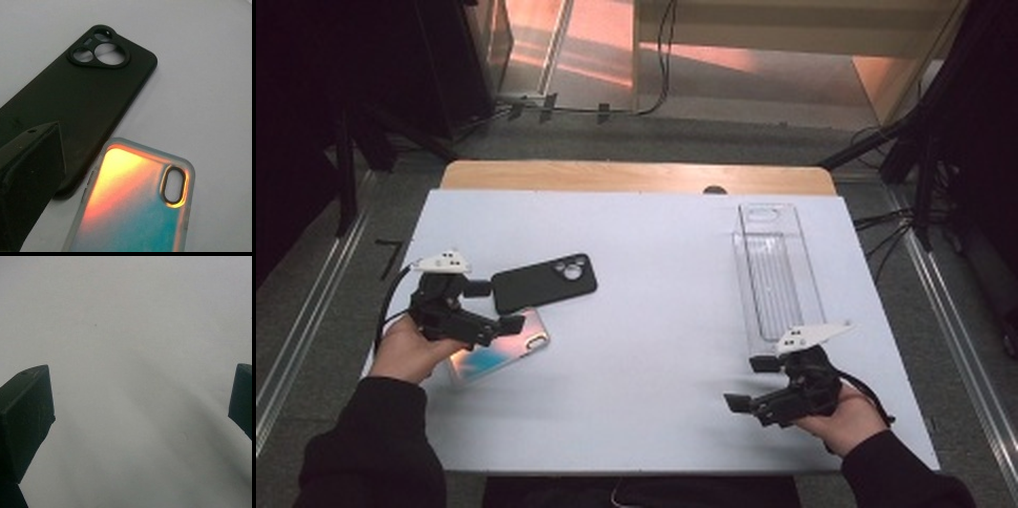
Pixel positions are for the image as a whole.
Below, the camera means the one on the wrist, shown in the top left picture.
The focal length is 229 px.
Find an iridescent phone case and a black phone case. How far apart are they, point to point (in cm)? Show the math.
Iridescent phone case: at (132, 209), depth ≈ 16.2 cm
Black phone case: at (61, 103), depth ≈ 17.8 cm
Gap in the image plane ≈ 9.6 cm
Depth gap = 17.8 - 16.2 = 1.6 cm
Distance = sqrt(gap in the image plane^2 + depth gap^2) = sqrt(9.6^2 + 1.6^2) = 9.7 cm
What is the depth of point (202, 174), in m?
0.191
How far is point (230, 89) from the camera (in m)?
0.252
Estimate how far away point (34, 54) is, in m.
0.207
